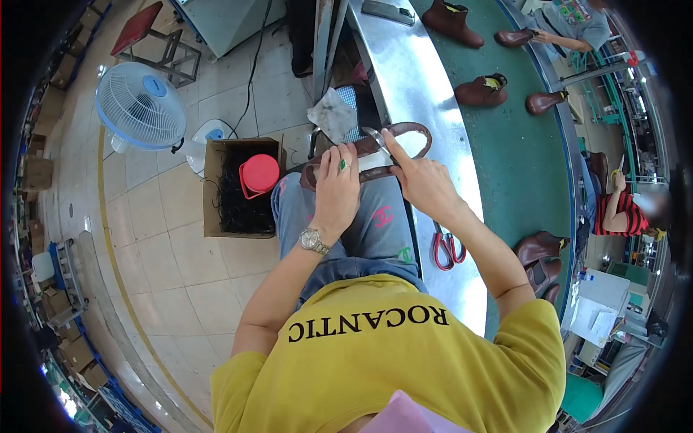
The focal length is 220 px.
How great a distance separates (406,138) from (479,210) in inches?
13.30

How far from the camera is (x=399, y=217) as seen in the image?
512 mm

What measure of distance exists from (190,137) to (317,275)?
122.2cm

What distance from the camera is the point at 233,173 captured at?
0.935 meters

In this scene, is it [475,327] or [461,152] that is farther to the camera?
[475,327]

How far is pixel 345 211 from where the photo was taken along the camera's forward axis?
338 millimetres

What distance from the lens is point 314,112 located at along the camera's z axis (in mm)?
747

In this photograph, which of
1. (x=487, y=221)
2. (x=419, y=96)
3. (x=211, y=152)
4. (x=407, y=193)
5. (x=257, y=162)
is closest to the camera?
(x=407, y=193)

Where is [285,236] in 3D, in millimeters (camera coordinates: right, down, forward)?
(-149, 43, 516)

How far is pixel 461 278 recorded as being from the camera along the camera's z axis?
0.553 m

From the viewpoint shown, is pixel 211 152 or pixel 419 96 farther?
pixel 211 152

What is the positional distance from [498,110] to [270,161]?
33.36 inches

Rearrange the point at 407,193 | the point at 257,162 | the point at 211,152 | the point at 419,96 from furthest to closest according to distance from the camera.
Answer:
the point at 211,152 > the point at 257,162 > the point at 419,96 > the point at 407,193

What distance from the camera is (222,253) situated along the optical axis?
1190 mm

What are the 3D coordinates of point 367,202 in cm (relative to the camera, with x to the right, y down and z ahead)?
(4.7, -3.8, 52.8)

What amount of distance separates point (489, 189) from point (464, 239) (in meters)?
0.444

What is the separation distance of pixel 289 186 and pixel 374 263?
261 mm

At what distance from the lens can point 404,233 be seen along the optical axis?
0.523 m

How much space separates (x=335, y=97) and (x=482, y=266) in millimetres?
736

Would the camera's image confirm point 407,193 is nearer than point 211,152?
Yes

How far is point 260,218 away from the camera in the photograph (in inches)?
40.04

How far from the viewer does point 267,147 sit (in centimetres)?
91.4

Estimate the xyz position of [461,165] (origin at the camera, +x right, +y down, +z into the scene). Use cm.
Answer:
(31.2, -14.6, 53.6)
